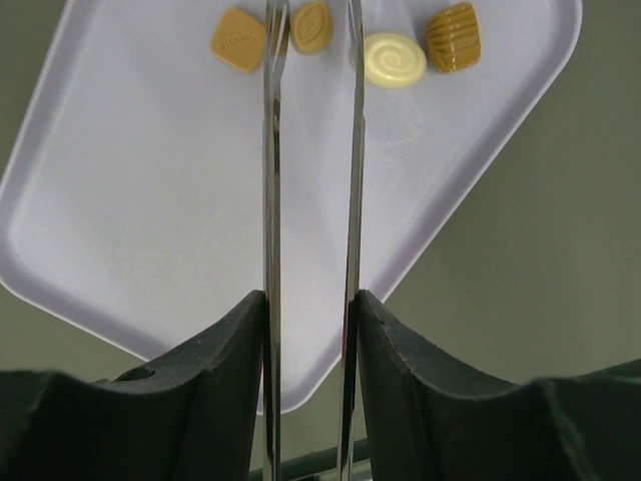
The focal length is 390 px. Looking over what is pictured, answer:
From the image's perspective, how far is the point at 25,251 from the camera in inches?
9.42

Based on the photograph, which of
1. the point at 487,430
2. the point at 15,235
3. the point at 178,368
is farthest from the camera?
the point at 15,235

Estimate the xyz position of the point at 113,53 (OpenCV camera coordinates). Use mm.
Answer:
(-109, -100, 204)

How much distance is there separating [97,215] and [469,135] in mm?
221

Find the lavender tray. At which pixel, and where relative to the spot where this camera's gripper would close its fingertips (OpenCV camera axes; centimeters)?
[150, 200], offset (-9.6, -4.5, 8.1)

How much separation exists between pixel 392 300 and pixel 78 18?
0.763 ft

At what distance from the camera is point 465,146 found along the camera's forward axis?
0.219 m

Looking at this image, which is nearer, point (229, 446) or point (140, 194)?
point (229, 446)

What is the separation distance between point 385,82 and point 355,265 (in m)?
0.105

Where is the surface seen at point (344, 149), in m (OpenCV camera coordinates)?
(0.013, -0.053, 0.220)

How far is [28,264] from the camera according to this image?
0.242 metres

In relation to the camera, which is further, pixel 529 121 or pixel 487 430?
pixel 529 121

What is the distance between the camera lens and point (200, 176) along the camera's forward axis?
22.5cm

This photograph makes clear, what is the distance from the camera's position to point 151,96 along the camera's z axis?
211 millimetres

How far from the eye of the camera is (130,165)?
22.3cm

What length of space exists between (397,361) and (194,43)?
19.4 cm

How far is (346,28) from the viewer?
200mm

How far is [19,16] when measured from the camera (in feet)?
0.657
